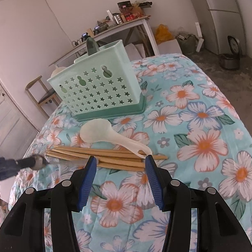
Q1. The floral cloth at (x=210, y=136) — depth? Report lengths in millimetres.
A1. 145

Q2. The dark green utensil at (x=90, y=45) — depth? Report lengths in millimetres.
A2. 177

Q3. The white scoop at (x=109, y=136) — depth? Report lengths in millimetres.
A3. 222

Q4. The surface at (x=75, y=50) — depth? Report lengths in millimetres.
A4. 1048

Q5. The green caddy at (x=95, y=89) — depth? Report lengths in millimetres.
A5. 232

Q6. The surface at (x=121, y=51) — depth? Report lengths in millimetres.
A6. 180

